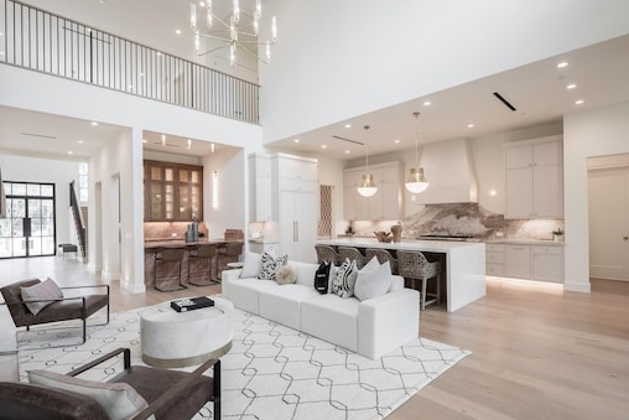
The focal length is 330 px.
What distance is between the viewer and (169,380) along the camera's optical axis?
6.43 ft

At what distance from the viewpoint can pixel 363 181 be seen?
20.6ft

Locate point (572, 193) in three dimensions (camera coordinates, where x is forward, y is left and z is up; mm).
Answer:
(5974, -4652, 278)

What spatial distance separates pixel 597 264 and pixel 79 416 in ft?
30.8

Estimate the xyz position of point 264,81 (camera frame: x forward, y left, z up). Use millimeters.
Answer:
(8233, 1243, 3162)

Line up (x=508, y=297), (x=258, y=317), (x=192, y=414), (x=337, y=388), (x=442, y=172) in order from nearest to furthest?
(x=192, y=414)
(x=337, y=388)
(x=258, y=317)
(x=508, y=297)
(x=442, y=172)

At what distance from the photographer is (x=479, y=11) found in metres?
4.54

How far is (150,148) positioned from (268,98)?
3.10 metres

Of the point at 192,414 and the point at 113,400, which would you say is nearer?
the point at 113,400

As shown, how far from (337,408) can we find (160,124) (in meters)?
6.04

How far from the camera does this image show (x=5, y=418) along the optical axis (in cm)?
125

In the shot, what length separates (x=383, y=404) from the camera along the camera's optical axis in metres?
2.34

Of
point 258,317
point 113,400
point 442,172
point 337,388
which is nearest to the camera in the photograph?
point 113,400

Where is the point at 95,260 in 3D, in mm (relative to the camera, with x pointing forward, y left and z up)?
(8872, 5934, -1394)

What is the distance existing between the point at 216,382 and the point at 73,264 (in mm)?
11077

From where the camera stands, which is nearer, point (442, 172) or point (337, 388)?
point (337, 388)

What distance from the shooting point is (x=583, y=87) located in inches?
192

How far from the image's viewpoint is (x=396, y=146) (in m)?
8.71

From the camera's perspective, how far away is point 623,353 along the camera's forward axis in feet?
10.6

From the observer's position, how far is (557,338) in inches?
143

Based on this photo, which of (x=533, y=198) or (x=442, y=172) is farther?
(x=442, y=172)

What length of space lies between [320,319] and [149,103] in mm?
5321

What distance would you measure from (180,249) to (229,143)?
259cm
